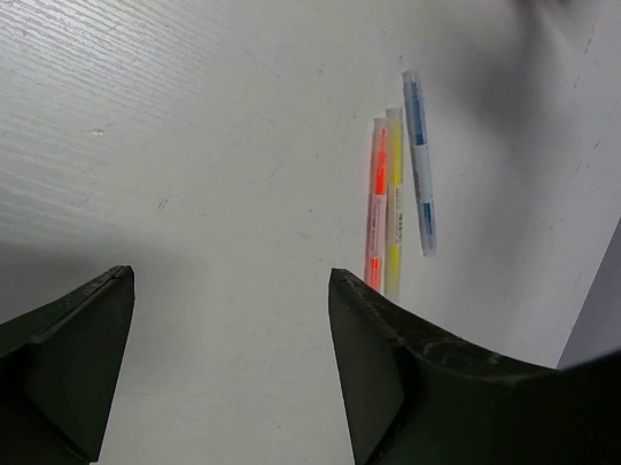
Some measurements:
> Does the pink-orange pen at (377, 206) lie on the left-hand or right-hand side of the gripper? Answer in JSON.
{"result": "right"}
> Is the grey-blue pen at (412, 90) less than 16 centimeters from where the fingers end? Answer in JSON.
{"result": false}
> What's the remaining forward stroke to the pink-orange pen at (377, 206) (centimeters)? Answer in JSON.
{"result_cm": 13.5}
